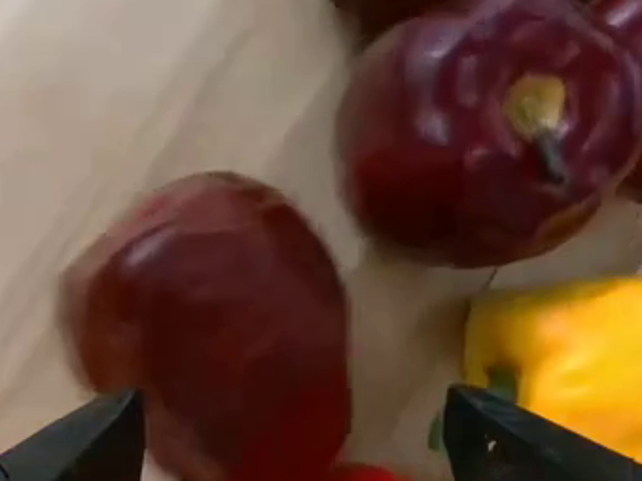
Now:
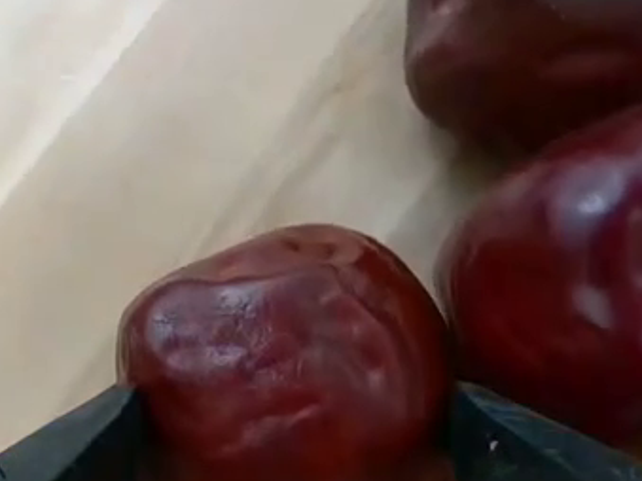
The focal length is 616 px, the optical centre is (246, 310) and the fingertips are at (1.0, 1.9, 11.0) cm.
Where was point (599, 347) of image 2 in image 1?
[436, 159]
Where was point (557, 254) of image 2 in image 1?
[410, 88]
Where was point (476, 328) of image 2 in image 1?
[356, 155]
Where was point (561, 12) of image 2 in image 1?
out of view
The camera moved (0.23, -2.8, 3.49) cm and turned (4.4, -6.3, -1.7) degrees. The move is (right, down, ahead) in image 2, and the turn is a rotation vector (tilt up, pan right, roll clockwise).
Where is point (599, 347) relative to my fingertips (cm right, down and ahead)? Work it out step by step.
Same point in image 1: (436, 159)
Lens distortion: small
Without the rotation = (436, 159) rotated by (-4.4, 6.3, 1.7) degrees = (513, 210)
Parallax in y = 210 − 347 = -137 px
Pixels from centre = 210 − 310 = -100 px
Depth = (focal length × move down − pixels from centre × move ahead) / parallax = (616 × (-2.8) − (-100) × 3.49) / (-137) = (-1724.8 − (-349)) / (-137) = -1375.8 / (-137) = 10.0 cm
Right of the camera = (x − centre x) × depth / focal length = (599 − 246) × 10.0 / 616 = 5.7 cm
Down from the camera = (y − centre y) × depth / focal length = (347 − 310) × 10.0 / 616 = 0.6 cm
From the fingertips = (right, down, depth) − fingertips = (5.7, 0.6, 10.0) − (1.0, 1.9, 11.0) = (4.7, -1.3, -1.0) cm
Between the fingers? maybe
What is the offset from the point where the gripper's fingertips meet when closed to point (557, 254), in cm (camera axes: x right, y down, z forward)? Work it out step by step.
Same point in image 1: (410, 88)
Lens distortion: small
Without the rotation = (410, 88) rotated by (-4.4, 6.3, 1.7) degrees = (486, 139)
Parallax in y = 139 − 254 = -115 px
Pixels from centre = 139 − 310 = -171 px
Depth = (focal length × move down − pixels from centre × move ahead) / parallax = (616 × (-2.8) − (-171) × 3.49) / (-115) = (-1724.8 − (-596.79)) / (-115) = -1128.01 / (-115) = 9.8 cm
Right of the camera = (x − centre x) × depth / focal length = (557 − 246) × 9.8 / 616 = 4.9 cm
Down from the camera = (y − centre y) × depth / focal length = (254 − 310) × 9.8 / 616 = -0.9 cm
From the fingertips = (right, down, depth) − fingertips = (4.9, -0.9, 9.8) − (1.0, 1.9, 11.0) = (3.9, -2.8, -1.2) cm
Between the fingers? no
